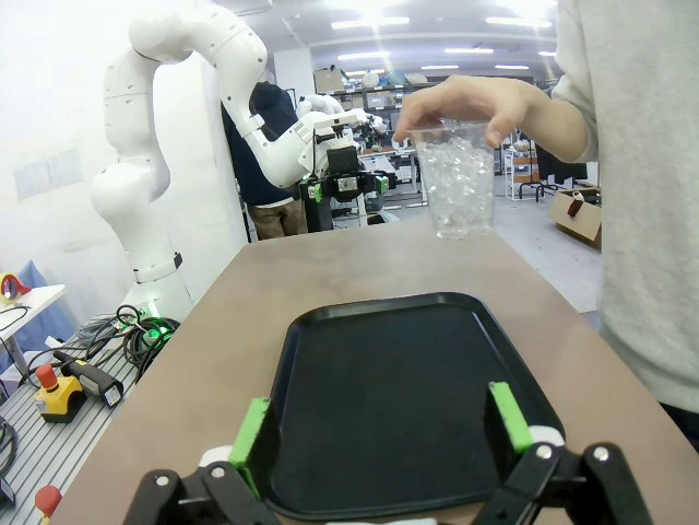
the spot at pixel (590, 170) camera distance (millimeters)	3600
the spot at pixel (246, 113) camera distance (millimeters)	707
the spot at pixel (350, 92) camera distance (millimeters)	5436
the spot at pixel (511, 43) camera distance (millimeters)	5132
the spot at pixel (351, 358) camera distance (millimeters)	442
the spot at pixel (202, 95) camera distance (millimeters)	1657
